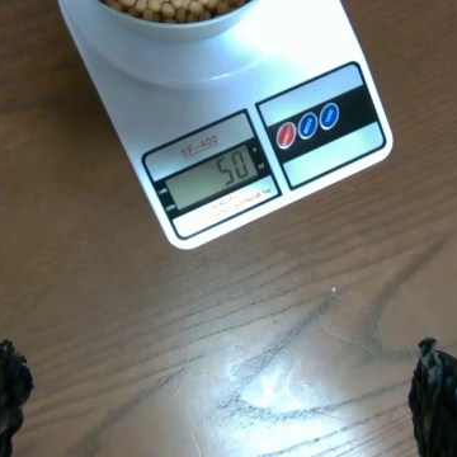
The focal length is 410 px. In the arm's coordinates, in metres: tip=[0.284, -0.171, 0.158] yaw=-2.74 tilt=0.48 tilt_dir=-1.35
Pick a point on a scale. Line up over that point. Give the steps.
Scale: at (246, 113)
Where the gripper would land: (197, 287)
Gap right in the picture ~ 0.026 m
Gap up in the picture ~ 0.103 m
Picture right, in the arm's axes = (cos(yaw), sin(yaw)) = (cos(-2.74), sin(-2.74)) = (-0.920, -0.391)
Picture up, in the arm's axes = (-sin(yaw), cos(yaw)) = (0.391, -0.920)
Move = gap right * picture right + gap up * picture up = 0.026 * (-0.920, -0.391) + 0.103 * (0.391, -0.920) = (0.016, -0.105) m
New position = tip + move = (0.284, -0.171) + (0.016, -0.105) = (0.300, -0.276) m
Distance to move = sqrt(0.016**2 + (-0.105)**2) = 0.106 m
Lined up to begin with (within 0.02 m)? 0.106 >= 0.02, so no
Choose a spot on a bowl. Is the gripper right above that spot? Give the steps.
Bowl: at (201, 31)
Where the gripper would land: (197, 287)
Gap right in the picture ~ -0.002 m
Gap up in the picture ~ 0.126 m
Picture right, in the arm's axes = (cos(yaw), sin(yaw)) = (cos(-2.74), sin(-2.74)) = (-0.920, -0.391)
Picture up, in the arm's axes = (-sin(yaw), cos(yaw)) = (0.391, -0.920)
Move = gap right * picture right + gap up * picture up = -0.002 * (-0.920, -0.391) + 0.126 * (0.391, -0.920) = (0.051, -0.115) m
New position = tip + move = (0.284, -0.171) + (0.051, -0.115) = (0.335, -0.286) m
Distance to move = sqrt(0.051**2 + (-0.115)**2) = 0.126 m
Lined up (within 0.02 m)? 0.126 >= 0.02, so no
